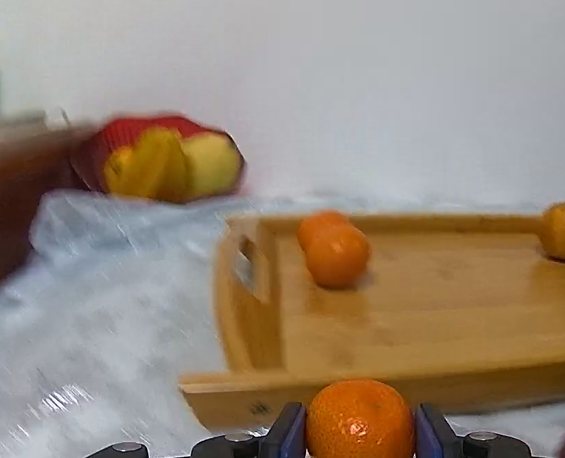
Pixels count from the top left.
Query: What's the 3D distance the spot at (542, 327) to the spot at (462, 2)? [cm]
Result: about 61.4 cm
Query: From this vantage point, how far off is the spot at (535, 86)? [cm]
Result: about 73.1 cm
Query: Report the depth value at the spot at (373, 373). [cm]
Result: about 19.9 cm
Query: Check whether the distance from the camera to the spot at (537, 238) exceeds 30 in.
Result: no
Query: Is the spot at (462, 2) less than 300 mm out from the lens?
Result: no
